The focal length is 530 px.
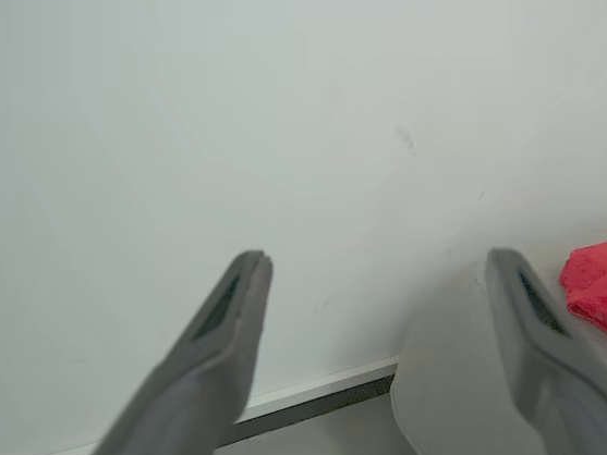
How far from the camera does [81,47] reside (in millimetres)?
430

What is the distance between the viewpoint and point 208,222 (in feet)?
1.83

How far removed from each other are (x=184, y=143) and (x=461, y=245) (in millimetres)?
443

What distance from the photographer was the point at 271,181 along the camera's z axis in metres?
0.57

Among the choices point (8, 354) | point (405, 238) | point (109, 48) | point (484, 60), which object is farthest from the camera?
point (405, 238)

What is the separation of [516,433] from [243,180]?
1.196 feet

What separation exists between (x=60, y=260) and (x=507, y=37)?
542 mm

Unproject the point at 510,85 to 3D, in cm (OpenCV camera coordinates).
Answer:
(26.4, -18.2, 65.2)

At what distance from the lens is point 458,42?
23.02 inches

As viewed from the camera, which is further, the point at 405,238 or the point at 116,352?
the point at 405,238

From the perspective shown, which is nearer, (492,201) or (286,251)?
(286,251)

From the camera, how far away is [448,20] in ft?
1.85

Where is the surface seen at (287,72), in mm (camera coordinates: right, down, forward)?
(-15, -149, 514)

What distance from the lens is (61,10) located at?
1.349ft

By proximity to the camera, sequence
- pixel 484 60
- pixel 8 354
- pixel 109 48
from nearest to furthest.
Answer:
pixel 109 48 < pixel 8 354 < pixel 484 60

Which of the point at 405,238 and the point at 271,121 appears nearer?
the point at 271,121

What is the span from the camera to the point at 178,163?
51.3cm

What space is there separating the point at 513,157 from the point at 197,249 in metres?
0.45

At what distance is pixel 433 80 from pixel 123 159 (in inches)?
13.49

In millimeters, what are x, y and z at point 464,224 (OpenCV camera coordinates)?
(232, -4, 746)

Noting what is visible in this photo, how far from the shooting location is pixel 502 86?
649mm

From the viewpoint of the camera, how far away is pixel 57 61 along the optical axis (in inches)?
16.85

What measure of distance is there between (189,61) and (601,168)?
27.16 inches
